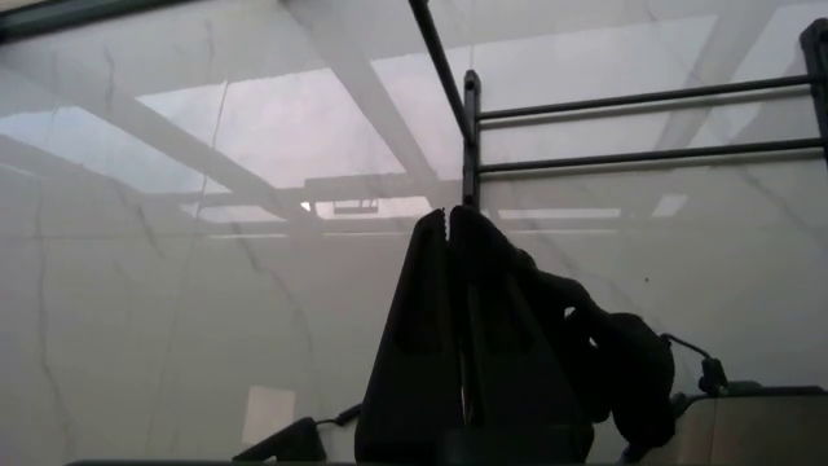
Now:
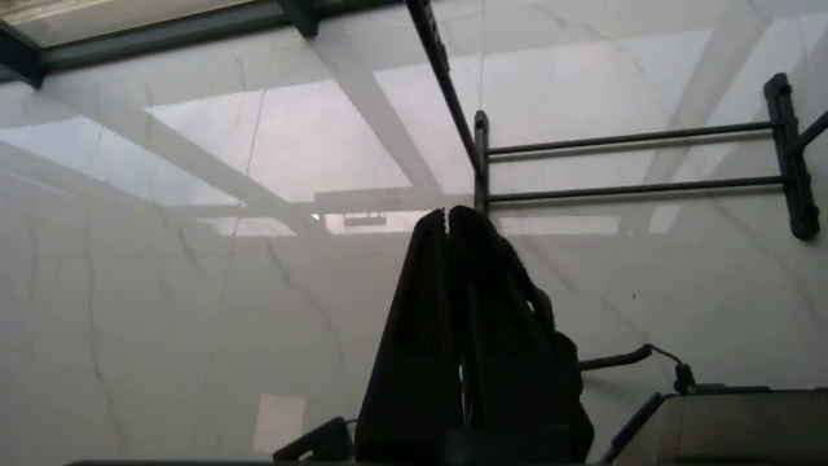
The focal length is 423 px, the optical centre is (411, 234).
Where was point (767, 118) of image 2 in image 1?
[805, 71]
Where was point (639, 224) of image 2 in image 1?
[652, 196]
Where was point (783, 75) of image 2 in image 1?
[824, 21]
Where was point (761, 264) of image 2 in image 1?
[796, 241]
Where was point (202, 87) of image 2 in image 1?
[168, 53]
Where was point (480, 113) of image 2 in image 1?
[470, 73]
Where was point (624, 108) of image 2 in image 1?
[634, 65]
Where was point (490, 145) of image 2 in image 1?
[482, 109]
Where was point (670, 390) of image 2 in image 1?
[694, 388]
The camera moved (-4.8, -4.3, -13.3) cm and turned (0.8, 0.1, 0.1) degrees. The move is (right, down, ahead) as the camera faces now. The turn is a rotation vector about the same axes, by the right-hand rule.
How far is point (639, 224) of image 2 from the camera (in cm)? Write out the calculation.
Match in image 1: (652, 196)
Lens distortion: small
Without the rotation = (652, 196) rotated by (-0.8, -0.1, -0.1) degrees = (651, 202)
Shift in y = 202 − 224 = -22 px
Pixels from centre = 202 − 234 = -32 px
Depth = (focal length × move down − pixels from centre × move ahead) / shift = (423 × (-4.3) − (-32) × (-13.3)) / (-22) = (-1818.9 − 425.6) / (-22) = -2244.5 / (-22) = 102.0 cm
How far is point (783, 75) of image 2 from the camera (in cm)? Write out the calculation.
Match in image 1: (824, 21)
Lens distortion: small
Without the rotation = (824, 21) rotated by (-0.8, -0.1, -0.1) degrees = (819, 28)
Shift in y = 28 − 75 = -47 px
Pixels from centre = 28 − 234 = -206 px
Depth = (focal length × move down − pixels from centre × move ahead) / shift = (423 × (-4.3) − (-206) × (-13.3)) / (-47) = (-1818.9 − 2739.8) / (-47) = -4558.7 / (-47) = 97.0 cm
